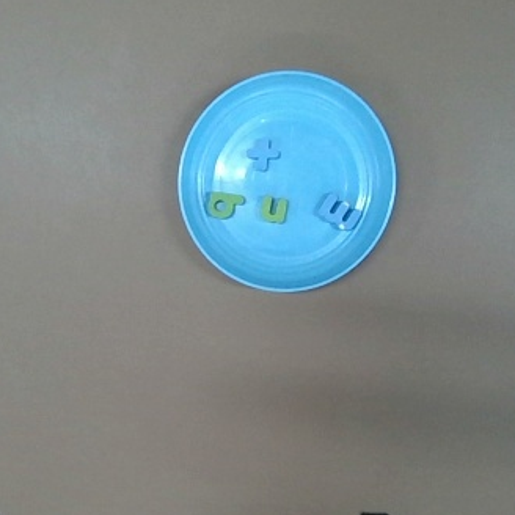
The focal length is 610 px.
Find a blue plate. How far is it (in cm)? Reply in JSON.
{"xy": [286, 181], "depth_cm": 57.8}
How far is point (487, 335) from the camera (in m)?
0.60
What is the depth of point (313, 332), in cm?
60.6
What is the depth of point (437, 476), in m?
0.63
